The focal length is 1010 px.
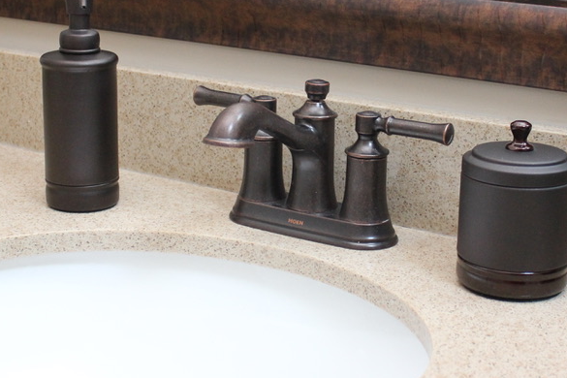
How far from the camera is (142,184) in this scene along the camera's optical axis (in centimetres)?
119

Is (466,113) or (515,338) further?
(466,113)

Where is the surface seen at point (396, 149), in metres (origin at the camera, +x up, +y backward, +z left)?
(0.04, -1.05, -0.12)

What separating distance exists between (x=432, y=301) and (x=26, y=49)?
0.67 meters

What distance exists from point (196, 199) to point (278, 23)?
22cm

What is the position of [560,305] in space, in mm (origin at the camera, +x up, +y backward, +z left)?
(-103, -894, -245)

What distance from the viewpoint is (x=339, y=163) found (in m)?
1.08

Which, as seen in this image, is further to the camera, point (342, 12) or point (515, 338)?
point (342, 12)

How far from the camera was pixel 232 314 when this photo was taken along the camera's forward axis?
103cm

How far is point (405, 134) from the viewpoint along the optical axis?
96cm

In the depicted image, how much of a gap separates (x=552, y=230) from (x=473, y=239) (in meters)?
0.07

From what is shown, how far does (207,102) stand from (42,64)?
6.9 inches

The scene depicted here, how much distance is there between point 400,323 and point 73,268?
353 millimetres

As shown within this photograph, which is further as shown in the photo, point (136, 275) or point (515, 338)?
point (136, 275)

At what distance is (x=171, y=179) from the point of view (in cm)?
121

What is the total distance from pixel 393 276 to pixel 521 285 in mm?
122

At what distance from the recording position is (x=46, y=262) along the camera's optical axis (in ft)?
3.42

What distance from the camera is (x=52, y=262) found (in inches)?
41.1

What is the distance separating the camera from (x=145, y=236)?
41.2 inches

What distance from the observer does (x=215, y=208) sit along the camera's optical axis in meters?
1.11

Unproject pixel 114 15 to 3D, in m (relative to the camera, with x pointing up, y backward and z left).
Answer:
(0.21, -1.20, 0.20)
